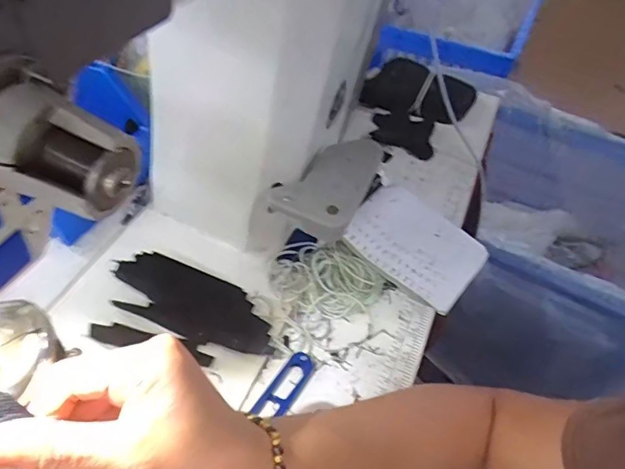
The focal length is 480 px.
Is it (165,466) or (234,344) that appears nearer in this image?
(165,466)

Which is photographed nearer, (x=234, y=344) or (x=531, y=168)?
(x=234, y=344)

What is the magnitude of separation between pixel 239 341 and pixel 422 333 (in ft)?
0.531

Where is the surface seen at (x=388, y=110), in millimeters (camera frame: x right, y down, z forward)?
(100, -165, 643)

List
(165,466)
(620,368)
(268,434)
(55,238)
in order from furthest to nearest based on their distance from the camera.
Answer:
(620,368), (55,238), (268,434), (165,466)

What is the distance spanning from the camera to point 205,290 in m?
0.419

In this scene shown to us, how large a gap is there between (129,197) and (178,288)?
0.117 m

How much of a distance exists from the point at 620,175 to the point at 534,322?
376 mm

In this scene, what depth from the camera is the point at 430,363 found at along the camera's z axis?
0.850 metres

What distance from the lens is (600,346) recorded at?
2.256ft

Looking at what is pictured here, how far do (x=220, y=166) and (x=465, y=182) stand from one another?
295 millimetres

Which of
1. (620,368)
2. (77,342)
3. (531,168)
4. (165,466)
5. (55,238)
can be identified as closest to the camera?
(165,466)

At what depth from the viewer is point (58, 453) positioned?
0.173m

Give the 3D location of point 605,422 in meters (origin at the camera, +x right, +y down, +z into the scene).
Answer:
(0.152, 0.098, 0.262)

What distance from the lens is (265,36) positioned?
31.8cm

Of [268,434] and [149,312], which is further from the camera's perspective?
[149,312]

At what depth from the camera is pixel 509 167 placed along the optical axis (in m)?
1.015

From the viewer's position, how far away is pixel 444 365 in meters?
0.839

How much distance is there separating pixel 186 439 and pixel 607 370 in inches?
27.21

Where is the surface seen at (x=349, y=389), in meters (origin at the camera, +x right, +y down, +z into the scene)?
(0.030, 0.125, 0.391)

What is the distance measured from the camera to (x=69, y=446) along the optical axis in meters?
0.176

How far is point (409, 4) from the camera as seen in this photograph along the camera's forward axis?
1.763 metres

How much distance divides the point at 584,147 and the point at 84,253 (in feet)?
2.940
